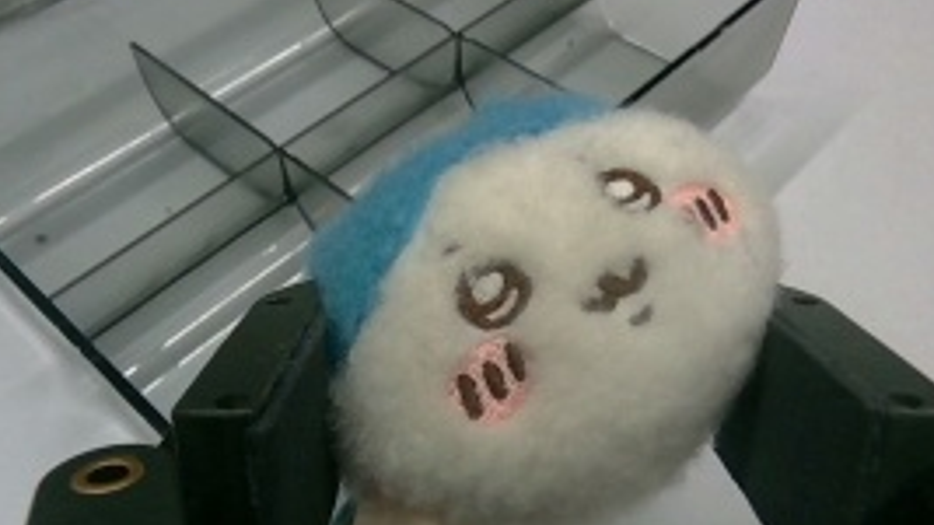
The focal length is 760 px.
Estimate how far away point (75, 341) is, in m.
0.110
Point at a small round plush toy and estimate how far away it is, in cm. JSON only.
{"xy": [547, 309], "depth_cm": 7.4}
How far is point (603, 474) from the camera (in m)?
0.077
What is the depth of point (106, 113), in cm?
20.1
